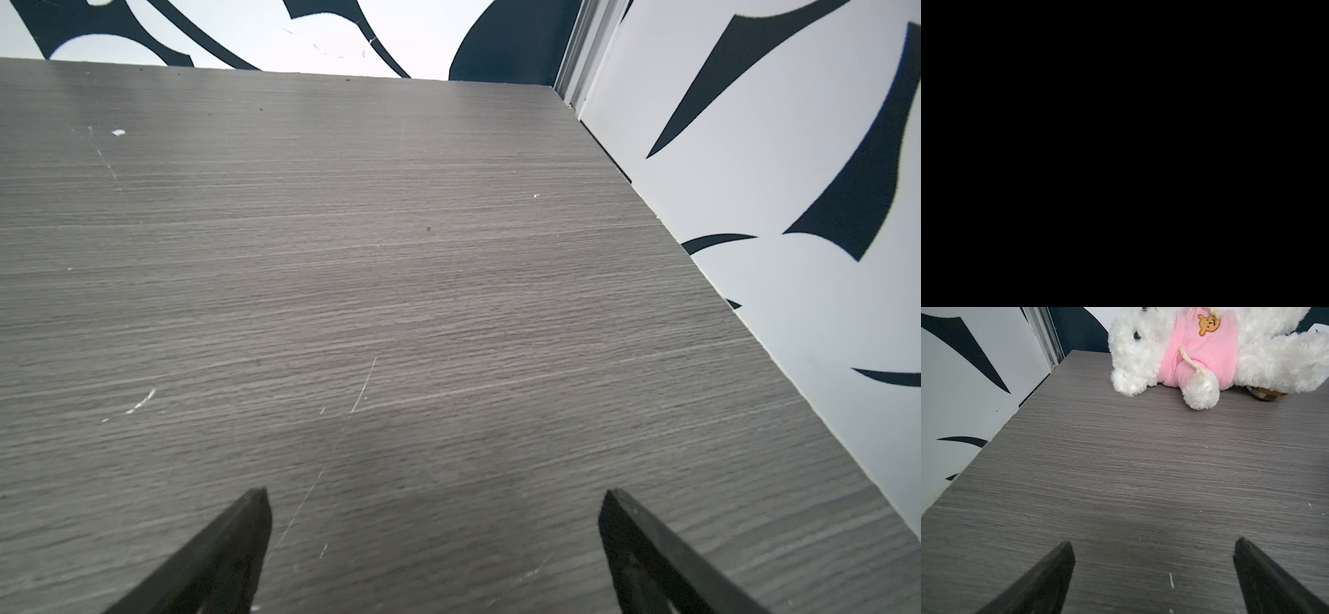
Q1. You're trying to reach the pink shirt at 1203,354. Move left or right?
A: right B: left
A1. A

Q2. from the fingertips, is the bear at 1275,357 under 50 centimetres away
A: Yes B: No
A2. A

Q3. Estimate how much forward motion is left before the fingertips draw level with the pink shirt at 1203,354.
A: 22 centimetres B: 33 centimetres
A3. A

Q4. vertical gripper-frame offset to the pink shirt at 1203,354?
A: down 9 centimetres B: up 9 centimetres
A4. B

